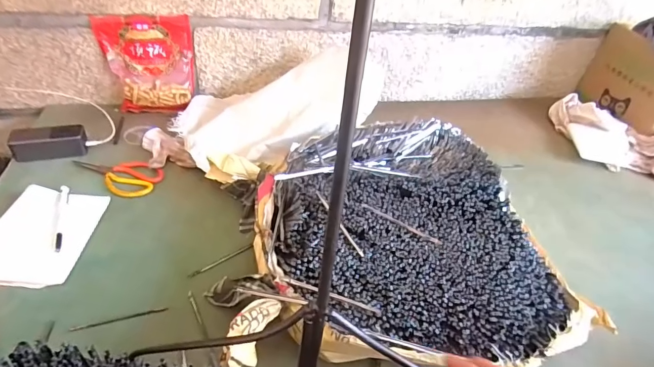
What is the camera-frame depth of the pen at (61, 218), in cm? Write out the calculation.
Opposite edges: (65, 185), (55, 251)
Actual span across the line of sight: about 11.6 cm
Span in pixels = sqrt((65 - 55)^2 + (251 - 185)^2) = 67 px
Focal length: about 390 px
Depth = focal length * actual span / span in pixels = 390 * 11.6 / 67 = 67.5 cm
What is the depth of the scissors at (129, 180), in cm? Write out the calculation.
Opposite edges: (82, 167), (161, 168)
Actual span across the line of sight: about 16.1 cm
Span in pixels = sqrt((161 - 82)^2 + (168 - 167)^2) = 79 px
Depth = focal length * actual span / span in pixels = 390 * 16.1 / 79 = 79.5 cm
